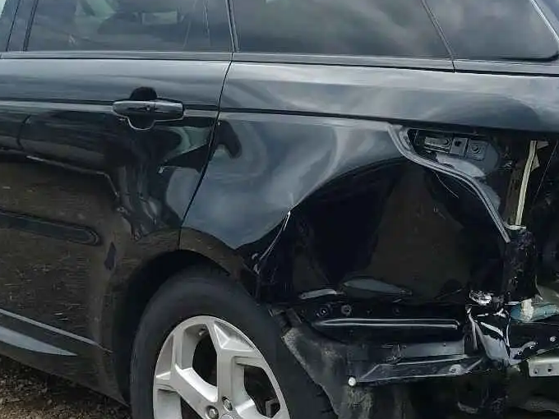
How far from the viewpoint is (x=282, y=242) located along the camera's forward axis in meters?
2.21

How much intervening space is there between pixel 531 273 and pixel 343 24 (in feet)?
2.58

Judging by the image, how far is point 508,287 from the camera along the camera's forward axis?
1989 millimetres

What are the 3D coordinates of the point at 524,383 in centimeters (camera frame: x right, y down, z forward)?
(54, 39, 206)

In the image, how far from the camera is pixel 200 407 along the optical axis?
2579 mm

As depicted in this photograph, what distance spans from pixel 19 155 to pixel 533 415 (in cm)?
179

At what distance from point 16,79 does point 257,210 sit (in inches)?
47.0

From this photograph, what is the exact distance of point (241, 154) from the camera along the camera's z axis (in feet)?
7.76

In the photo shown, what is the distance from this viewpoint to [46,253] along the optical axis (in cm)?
304

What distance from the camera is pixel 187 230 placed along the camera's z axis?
8.02 feet

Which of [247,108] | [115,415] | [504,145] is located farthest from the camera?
[115,415]

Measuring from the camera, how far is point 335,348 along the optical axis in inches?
85.1

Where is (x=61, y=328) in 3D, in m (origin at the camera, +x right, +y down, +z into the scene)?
(-0.70, 0.38, 3.09)

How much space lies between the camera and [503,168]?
199 cm

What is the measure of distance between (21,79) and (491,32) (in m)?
1.60

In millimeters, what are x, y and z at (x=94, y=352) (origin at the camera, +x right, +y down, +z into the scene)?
(-568, 444, 2948)

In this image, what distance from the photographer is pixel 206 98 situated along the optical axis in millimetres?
2479

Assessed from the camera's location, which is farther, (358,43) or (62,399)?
(62,399)

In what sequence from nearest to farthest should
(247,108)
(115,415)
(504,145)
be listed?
(504,145) < (247,108) < (115,415)

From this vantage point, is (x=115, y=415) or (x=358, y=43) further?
(x=115, y=415)

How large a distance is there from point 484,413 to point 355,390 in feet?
0.97

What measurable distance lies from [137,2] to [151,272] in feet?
2.73

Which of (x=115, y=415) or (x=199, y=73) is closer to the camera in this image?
(x=199, y=73)
